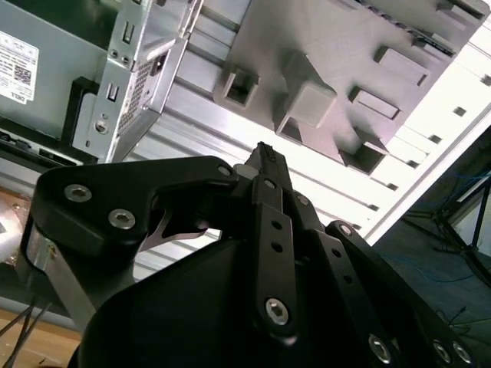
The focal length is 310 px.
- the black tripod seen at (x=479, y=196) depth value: 119.9 cm
